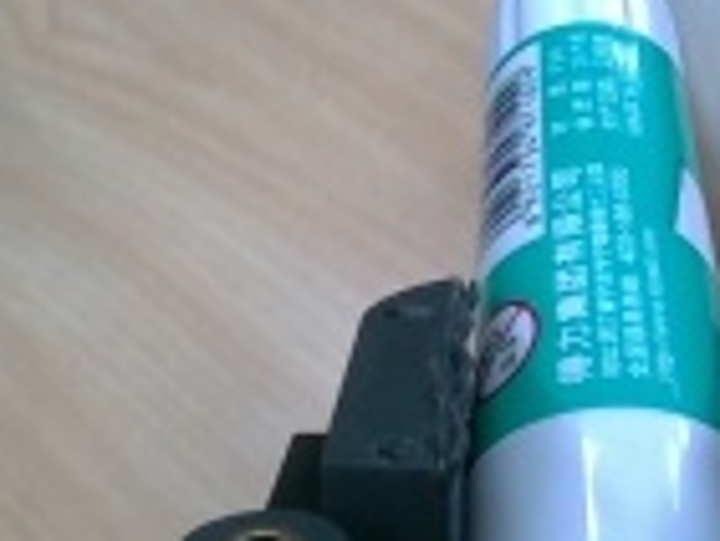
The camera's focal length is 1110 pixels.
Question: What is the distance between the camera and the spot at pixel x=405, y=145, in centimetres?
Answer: 31.5 centimetres

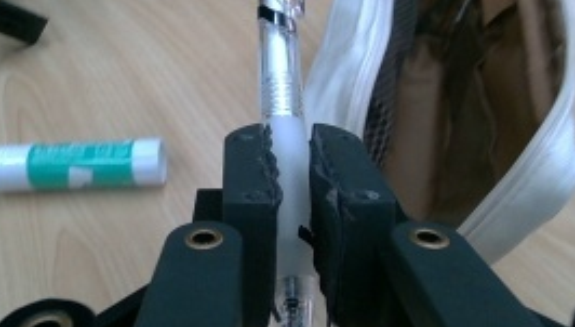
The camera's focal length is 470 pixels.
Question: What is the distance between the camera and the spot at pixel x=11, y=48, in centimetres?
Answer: 34.1 centimetres

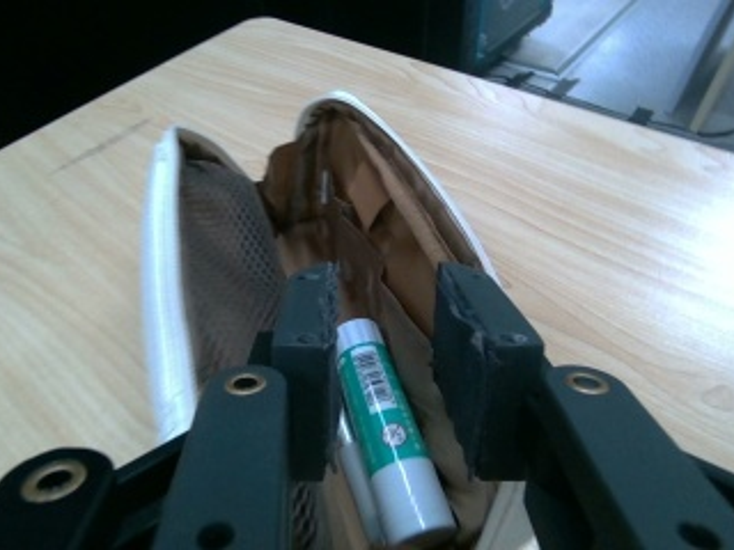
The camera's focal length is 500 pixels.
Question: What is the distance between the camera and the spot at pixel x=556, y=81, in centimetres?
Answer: 161.6 centimetres

